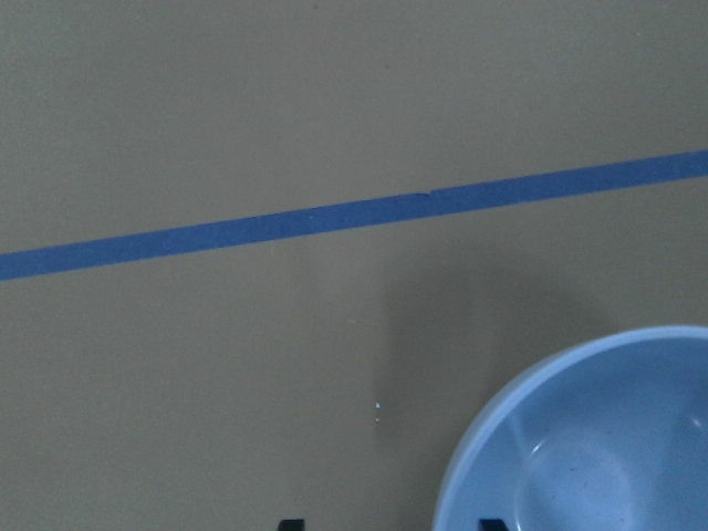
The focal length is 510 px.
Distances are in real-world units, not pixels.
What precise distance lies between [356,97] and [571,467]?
0.156 metres

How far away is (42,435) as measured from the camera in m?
0.187

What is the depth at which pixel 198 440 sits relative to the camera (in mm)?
188

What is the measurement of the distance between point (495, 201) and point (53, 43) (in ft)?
0.581

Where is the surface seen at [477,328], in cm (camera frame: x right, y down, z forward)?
(4.6, 2.2, 19.1)

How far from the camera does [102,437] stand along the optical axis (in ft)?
0.614

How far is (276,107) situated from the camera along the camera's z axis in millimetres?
194

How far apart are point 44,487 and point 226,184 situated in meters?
0.129

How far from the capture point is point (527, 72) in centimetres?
19.6

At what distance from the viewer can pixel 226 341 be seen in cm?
18.9

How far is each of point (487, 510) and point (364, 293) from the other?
0.088 m

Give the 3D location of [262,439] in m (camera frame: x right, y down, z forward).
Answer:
(-0.033, 0.063, 0.188)

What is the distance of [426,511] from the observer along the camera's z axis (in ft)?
0.616

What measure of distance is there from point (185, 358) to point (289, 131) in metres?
0.093

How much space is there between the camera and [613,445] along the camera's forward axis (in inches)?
7.18

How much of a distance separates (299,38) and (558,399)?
16.4 cm

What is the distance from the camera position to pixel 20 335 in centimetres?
18.8

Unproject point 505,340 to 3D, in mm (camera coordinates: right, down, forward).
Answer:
(56, 27, 191)
